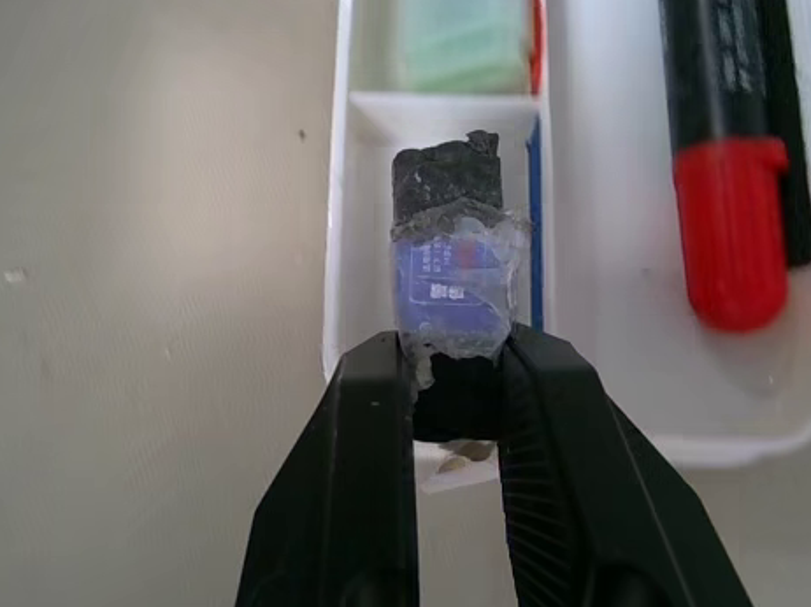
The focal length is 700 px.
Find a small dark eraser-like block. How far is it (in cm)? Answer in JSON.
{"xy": [450, 172], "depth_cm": 9.6}
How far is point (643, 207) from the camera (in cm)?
13.6
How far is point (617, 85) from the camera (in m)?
0.142
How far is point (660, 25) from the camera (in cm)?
13.9
